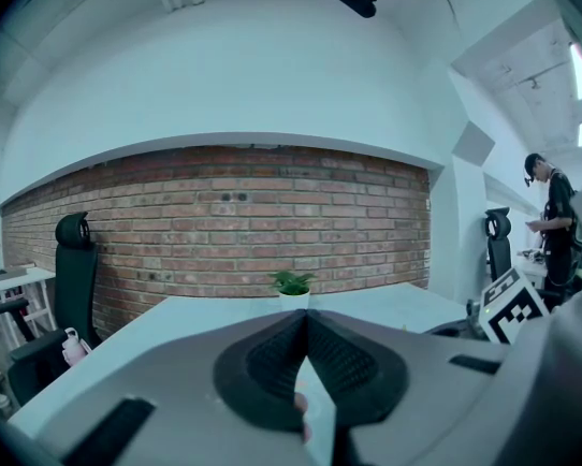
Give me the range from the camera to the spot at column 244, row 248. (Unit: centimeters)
Approximately 67.6cm.

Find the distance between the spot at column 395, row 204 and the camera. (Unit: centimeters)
Roughly 75.2cm.

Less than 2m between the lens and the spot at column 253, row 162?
yep

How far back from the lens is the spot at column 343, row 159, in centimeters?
About 71.7cm.

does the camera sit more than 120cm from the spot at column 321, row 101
nope

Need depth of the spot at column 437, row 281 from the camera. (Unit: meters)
Around 0.723m.

